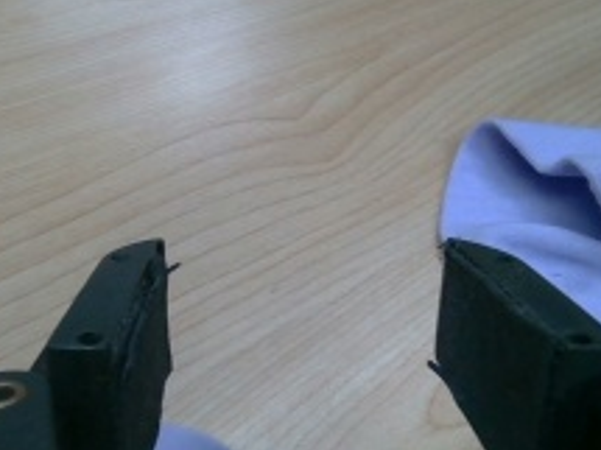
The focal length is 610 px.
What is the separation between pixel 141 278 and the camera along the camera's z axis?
0.288 ft

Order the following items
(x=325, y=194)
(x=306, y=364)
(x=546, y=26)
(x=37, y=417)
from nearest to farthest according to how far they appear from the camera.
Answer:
1. (x=37, y=417)
2. (x=306, y=364)
3. (x=325, y=194)
4. (x=546, y=26)

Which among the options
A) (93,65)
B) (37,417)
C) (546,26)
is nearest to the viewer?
(37,417)

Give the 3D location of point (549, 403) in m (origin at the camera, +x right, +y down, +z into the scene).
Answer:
(0.029, 0.021, 0.073)

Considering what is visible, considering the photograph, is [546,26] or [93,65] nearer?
[93,65]

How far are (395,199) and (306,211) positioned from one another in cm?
3.3

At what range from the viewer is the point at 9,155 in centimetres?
20.9

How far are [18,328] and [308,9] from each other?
0.201 meters

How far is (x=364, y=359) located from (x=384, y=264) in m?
0.036

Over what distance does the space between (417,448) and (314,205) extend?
0.088m

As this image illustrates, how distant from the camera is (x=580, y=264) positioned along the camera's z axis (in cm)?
20.8

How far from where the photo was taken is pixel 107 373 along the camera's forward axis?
0.226 feet

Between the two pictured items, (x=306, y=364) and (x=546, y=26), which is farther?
(x=546, y=26)

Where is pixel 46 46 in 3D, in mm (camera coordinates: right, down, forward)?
(-108, -76, 251)

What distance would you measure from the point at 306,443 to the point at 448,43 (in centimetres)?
20.2

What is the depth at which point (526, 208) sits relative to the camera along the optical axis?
22.1 centimetres

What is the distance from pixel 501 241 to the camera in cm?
20.5

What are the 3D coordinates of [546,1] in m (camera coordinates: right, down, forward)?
(0.123, -0.112, 0.323)

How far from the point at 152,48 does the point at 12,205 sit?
99 mm

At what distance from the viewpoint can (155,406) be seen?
8.8 centimetres

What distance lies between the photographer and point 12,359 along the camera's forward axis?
0.528 ft

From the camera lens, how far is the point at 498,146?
0.779 ft

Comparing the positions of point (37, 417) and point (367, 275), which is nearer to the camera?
point (37, 417)
